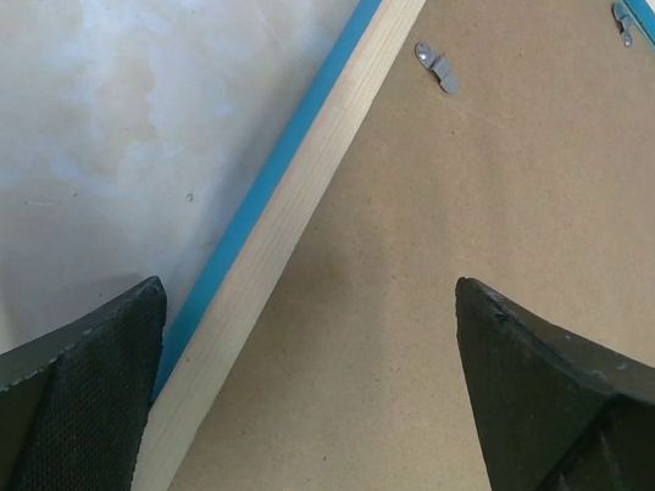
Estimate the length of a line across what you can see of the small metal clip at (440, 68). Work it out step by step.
Physical span ≈ 2.5 cm
Edge pixels: (418, 42), (456, 88)
Span in the image = √((456 - 418)² + (88 - 42)²) = 60 px
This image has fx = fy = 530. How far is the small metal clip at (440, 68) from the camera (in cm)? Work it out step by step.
Distance from the camera = focal length × physical span / span in the image = 530 × 2.5 / 60 = 22.1 cm
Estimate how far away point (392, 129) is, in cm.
19.9
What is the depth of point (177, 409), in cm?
14.4
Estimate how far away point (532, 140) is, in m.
0.241
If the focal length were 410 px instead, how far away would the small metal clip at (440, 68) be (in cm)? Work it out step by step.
Distance from the camera = focal length × physical span / span in the image = 410 × 2.5 / 60 = 17.1 cm
